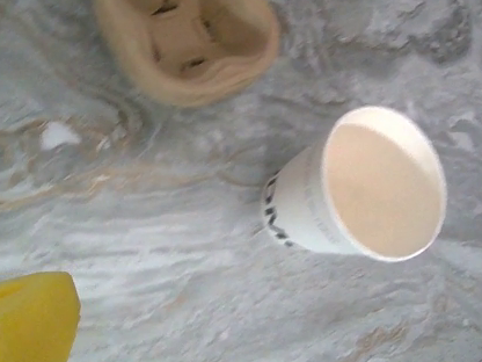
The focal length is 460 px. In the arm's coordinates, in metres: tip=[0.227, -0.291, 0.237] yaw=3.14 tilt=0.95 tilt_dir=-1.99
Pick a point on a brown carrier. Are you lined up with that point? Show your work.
Brown carrier: at (181, 22)
Going straight down, the gripper lands at: (121, 308)
Offset right in the picture: about 0.010 m
Offset up in the picture: about 0.188 m
Picture right, in the arm's axes = (cos(yaw), sin(yaw)) = (cos(3.14), sin(3.14)) = (-1.000, 0.002)
Picture up, in the arm's axes = (-sin(yaw), cos(yaw)) = (-0.002, -1.000)
Move = offset right * picture right + offset up * picture up = 0.010 * (-1.000, 0.002) + 0.188 * (-0.002, -1.000) = (-0.010, -0.188) m
New position = tip + move = (0.227, -0.291) + (-0.010, -0.188) = (0.217, -0.479) m
Distance to move = sqrt((-0.010)^2 + (-0.188)^2) = 0.188 m
Lined up (within 0.02 m)? 0.188 >= 0.02, so no
